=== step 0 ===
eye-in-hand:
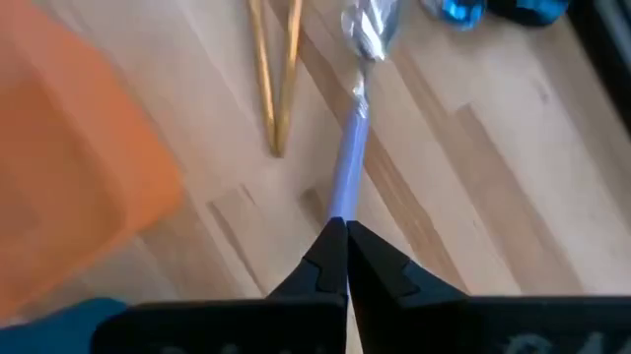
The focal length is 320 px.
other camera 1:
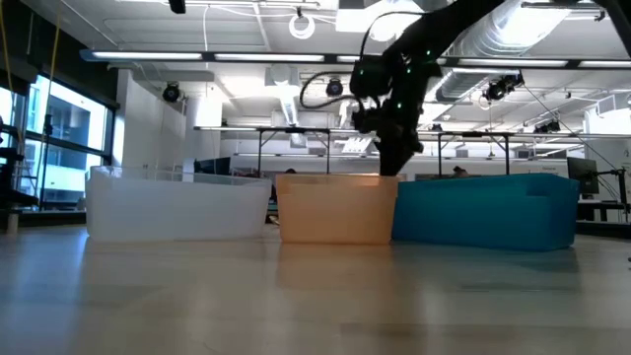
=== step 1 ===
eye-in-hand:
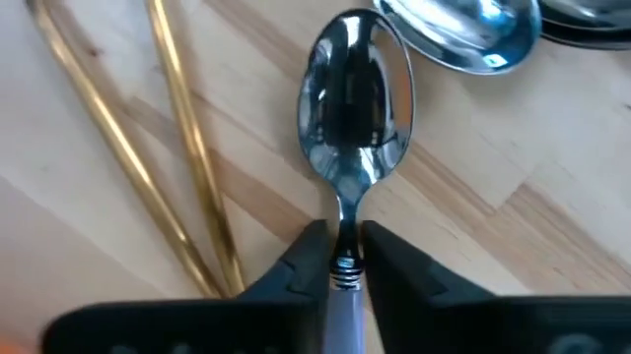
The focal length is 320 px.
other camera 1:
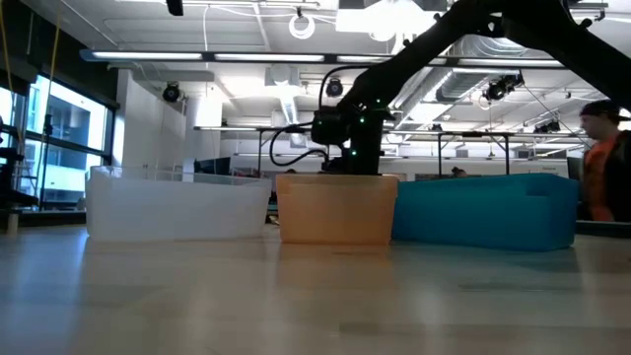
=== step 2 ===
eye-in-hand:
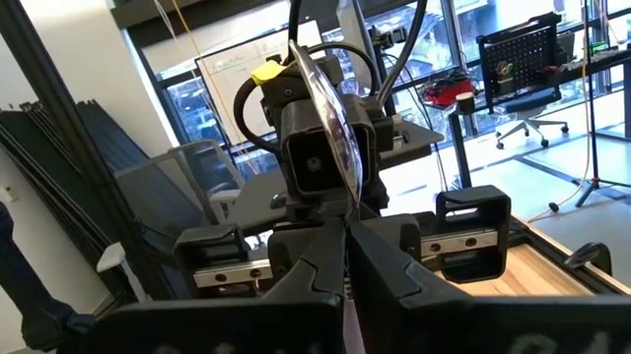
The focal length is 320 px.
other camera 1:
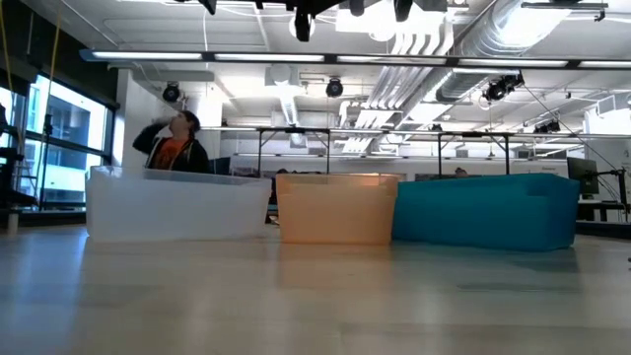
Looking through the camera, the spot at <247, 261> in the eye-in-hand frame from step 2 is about 18.8 cm away.
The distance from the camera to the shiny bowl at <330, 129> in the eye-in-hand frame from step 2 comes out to 10.7 cm.
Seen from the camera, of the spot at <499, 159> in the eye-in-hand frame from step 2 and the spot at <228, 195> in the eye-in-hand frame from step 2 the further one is the spot at <499, 159> in the eye-in-hand frame from step 2.
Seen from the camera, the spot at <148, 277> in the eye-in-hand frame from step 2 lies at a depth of 61.3 cm.
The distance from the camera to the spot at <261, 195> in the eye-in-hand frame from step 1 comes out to 10.2 cm.
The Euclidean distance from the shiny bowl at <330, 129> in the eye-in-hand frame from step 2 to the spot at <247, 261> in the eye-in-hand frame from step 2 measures 11.4 cm.
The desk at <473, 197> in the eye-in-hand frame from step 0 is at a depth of 19.1 cm.
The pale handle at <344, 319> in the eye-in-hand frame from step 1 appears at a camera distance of 10.5 cm.
